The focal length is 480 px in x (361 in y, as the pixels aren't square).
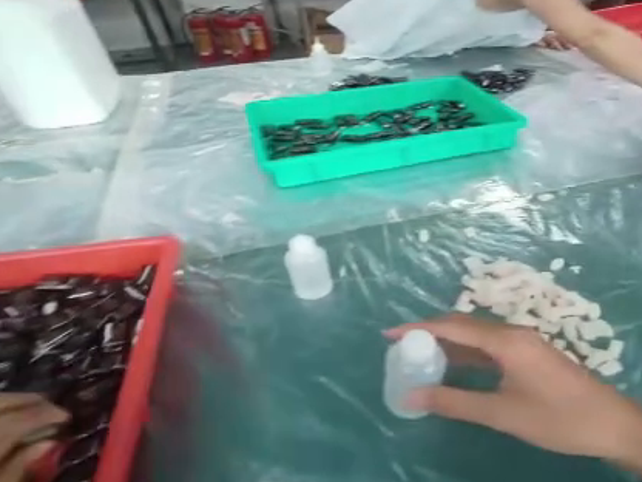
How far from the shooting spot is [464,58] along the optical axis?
94.6 centimetres

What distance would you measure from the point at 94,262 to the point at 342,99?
1.728ft

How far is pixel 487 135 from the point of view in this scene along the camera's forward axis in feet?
2.01

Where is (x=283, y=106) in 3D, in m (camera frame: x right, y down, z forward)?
(-0.065, -0.311, 0.817)

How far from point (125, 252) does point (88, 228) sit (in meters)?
0.15

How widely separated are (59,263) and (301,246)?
223 millimetres

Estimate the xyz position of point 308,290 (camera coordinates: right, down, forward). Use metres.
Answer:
(-0.007, 0.054, 0.472)

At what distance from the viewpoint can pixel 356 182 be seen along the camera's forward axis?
62.2cm

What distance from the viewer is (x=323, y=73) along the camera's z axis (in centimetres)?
92.5

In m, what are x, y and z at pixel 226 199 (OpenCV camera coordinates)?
(-0.114, -0.075, 0.631)

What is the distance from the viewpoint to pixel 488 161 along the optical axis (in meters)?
0.60

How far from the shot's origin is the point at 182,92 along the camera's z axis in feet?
3.03

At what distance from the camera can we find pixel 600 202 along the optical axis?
0.53m

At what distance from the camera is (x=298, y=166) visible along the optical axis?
612 mm

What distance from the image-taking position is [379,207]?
0.57 metres
